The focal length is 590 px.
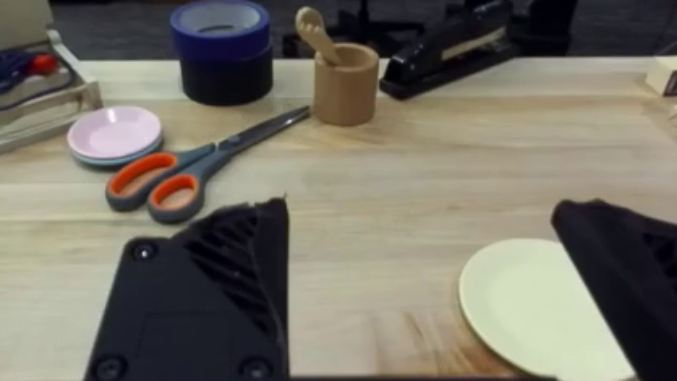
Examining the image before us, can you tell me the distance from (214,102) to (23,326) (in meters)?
0.28

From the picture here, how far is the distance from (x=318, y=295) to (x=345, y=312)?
0.071ft

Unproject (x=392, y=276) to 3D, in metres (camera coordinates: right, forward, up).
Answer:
(0.036, 0.405, -0.058)

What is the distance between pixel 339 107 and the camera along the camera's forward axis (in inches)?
21.21

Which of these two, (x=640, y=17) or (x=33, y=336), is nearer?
(x=33, y=336)

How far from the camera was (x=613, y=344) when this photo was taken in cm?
37.0

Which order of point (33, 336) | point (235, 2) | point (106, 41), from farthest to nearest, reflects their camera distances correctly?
point (106, 41), point (235, 2), point (33, 336)

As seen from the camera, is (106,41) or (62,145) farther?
(106,41)

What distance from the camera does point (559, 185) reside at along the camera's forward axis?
1.621 ft

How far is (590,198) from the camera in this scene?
48.2cm

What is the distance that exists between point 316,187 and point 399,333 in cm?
15.1

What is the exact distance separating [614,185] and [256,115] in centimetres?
31.4

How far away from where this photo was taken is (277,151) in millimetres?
514

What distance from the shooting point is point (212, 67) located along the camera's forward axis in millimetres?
545

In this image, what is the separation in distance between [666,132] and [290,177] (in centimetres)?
35.1

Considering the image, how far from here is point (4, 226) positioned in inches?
16.59

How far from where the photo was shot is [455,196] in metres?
0.48

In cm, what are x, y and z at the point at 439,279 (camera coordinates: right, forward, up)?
(6.7, 40.6, -6.0)

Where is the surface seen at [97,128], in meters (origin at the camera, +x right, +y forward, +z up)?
(-0.215, 0.510, 0.055)

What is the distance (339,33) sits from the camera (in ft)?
8.34

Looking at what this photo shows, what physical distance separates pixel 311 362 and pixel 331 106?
0.857ft

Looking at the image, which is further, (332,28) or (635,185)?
(332,28)

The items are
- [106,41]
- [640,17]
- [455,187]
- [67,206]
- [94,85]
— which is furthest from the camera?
[640,17]
